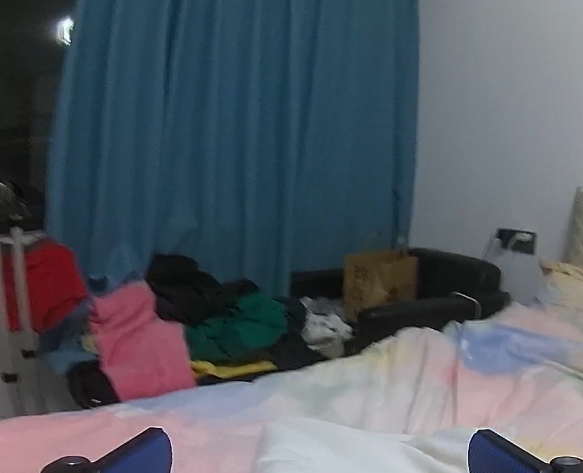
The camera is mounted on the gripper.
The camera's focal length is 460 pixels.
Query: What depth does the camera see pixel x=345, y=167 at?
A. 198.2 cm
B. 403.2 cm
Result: A.
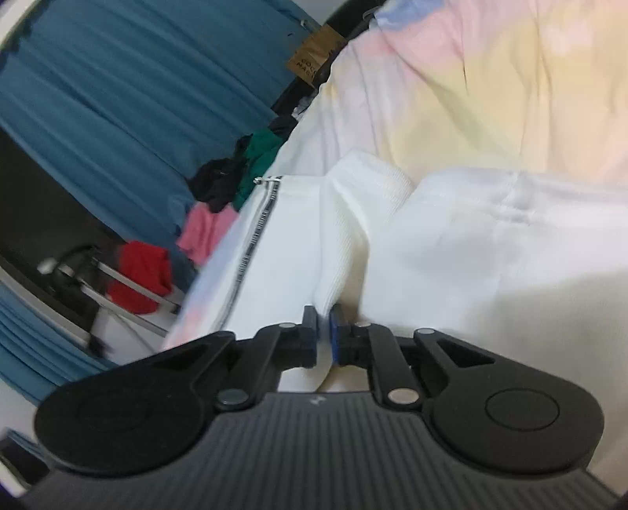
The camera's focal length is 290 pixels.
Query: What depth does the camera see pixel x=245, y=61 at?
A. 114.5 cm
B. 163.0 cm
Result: A.
